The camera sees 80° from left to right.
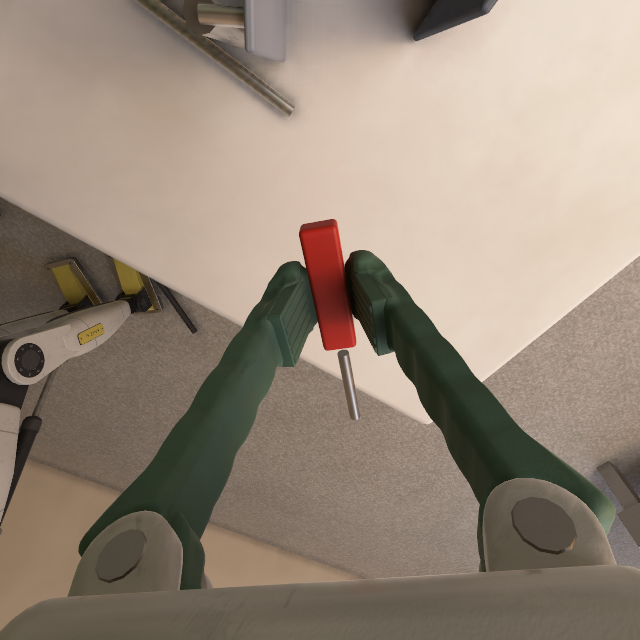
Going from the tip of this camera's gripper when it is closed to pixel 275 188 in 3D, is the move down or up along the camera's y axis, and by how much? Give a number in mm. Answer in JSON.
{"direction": "up", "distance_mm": 104}

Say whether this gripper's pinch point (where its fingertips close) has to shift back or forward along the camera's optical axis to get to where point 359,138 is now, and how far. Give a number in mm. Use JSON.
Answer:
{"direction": "forward", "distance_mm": 141}

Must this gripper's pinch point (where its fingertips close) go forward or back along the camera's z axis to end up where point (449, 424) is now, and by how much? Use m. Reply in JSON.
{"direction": "back", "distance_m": 0.080}

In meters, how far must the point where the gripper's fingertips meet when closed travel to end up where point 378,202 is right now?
0.199

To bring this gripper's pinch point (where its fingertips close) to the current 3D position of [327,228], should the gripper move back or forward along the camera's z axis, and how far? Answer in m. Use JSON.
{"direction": "back", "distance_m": 0.026}

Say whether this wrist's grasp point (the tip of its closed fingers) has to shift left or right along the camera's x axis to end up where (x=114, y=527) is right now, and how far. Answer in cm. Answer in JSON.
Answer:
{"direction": "left", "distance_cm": 4.7}

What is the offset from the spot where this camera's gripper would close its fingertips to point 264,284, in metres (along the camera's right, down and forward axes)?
(-0.063, -0.022, 0.218)

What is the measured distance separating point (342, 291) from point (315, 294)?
12 millimetres

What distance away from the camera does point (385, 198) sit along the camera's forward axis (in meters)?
0.344

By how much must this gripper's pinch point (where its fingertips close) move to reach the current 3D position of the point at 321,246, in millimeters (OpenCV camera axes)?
(-4, -15, -22)

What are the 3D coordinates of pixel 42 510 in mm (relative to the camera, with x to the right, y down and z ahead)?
(-1186, 814, 1611)

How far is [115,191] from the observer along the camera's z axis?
0.345 metres

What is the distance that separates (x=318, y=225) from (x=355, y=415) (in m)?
0.112

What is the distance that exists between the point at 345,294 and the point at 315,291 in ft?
0.043

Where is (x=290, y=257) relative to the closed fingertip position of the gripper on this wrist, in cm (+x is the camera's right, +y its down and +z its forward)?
(-3.5, -4.7, 20.1)

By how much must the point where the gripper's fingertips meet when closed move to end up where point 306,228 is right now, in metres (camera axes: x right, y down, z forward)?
(-0.011, -0.022, -0.023)

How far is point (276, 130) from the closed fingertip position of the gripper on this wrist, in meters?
0.204

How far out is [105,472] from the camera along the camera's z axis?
175.8 cm

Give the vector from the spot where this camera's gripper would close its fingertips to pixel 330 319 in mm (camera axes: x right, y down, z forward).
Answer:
(0, 15, -5)

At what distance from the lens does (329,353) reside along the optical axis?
0.442 m
